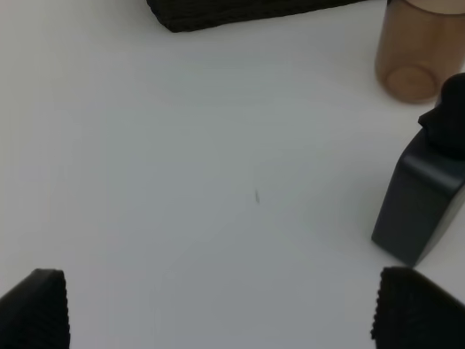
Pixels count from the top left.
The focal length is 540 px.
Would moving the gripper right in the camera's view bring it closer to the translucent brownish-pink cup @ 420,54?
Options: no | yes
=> yes
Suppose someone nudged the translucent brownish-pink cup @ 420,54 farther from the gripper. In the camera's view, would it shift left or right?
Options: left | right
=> right
